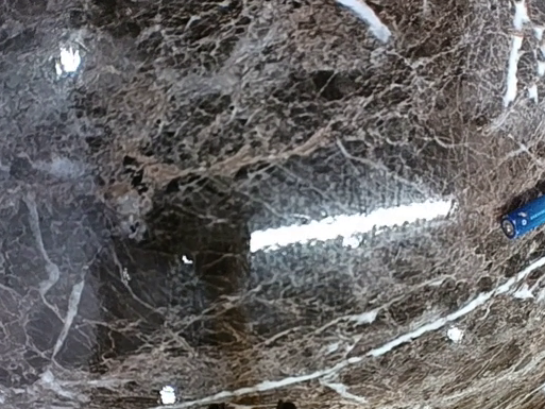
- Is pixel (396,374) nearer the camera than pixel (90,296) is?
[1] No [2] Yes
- 1
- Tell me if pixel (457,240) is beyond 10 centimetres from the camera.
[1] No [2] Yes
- 2
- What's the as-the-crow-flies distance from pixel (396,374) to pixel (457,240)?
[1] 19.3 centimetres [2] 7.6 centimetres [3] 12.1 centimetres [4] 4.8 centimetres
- 2
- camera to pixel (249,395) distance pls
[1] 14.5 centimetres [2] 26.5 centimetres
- 1
